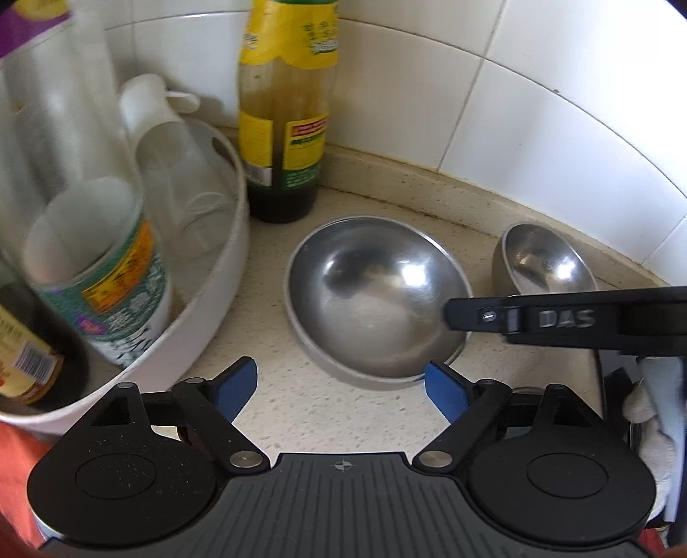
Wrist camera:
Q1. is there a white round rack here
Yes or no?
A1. yes

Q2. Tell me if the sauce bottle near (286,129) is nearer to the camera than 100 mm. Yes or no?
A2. no

